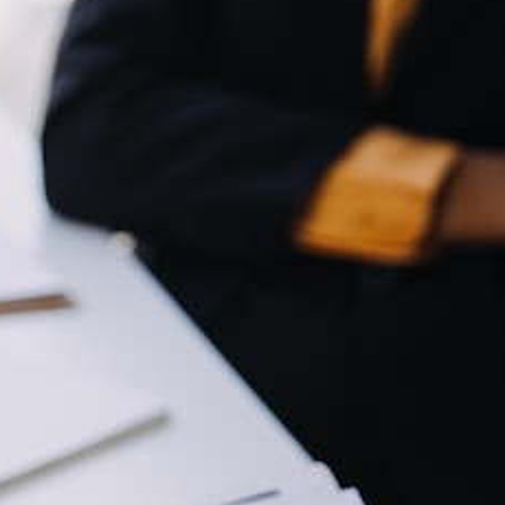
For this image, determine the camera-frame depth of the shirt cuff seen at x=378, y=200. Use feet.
Approx. 5.1 feet.
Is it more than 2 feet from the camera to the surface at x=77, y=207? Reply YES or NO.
YES.
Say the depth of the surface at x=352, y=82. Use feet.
Approx. 5.4 feet.
